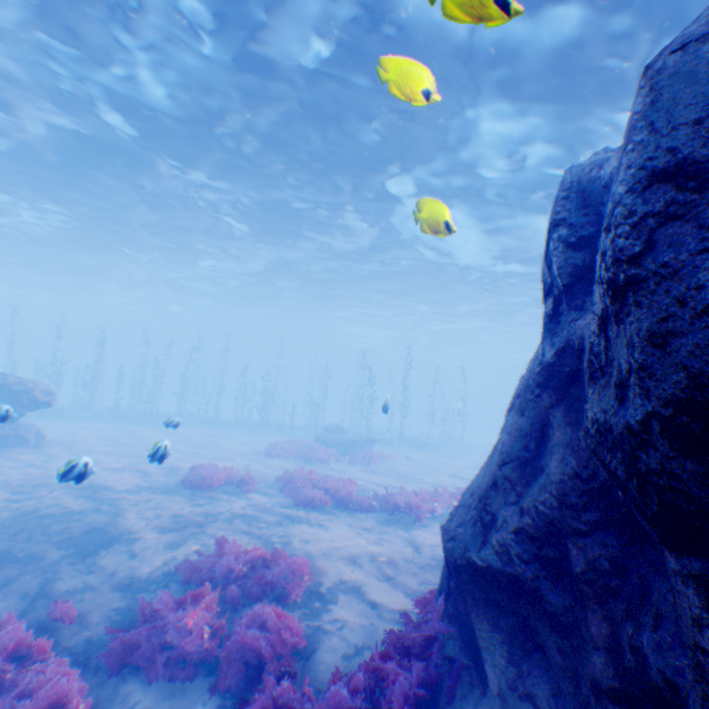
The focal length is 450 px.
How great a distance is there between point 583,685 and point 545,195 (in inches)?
755

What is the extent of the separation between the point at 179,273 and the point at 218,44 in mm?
29012

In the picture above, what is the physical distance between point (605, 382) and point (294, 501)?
12.0 meters

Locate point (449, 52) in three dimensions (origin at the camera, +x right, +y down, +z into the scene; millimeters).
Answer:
(2557, -8074, 11714)

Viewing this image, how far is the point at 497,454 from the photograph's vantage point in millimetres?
5182

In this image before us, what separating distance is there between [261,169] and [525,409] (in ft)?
57.6

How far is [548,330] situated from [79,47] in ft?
51.3

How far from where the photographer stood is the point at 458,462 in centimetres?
2850

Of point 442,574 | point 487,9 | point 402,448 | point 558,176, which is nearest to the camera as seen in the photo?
point 487,9

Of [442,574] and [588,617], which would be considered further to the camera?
[442,574]

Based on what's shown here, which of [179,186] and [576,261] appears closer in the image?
[576,261]

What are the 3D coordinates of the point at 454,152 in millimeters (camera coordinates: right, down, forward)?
(3703, -7506, 16343)

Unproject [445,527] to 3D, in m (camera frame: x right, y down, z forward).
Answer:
(1.14, 2.13, 5.61)

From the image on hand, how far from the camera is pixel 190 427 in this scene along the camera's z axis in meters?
35.6

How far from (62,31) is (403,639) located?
55.0ft

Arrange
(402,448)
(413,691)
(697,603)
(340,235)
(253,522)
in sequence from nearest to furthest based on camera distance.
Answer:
1. (697,603)
2. (413,691)
3. (253,522)
4. (340,235)
5. (402,448)

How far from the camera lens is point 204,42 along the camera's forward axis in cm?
1234

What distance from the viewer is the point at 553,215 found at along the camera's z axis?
4.80 metres

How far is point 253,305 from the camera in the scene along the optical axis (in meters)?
50.5

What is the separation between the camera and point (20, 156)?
66.7 ft

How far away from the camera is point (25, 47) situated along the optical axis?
523 inches

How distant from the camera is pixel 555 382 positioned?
464cm

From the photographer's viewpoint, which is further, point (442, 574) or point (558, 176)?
point (558, 176)
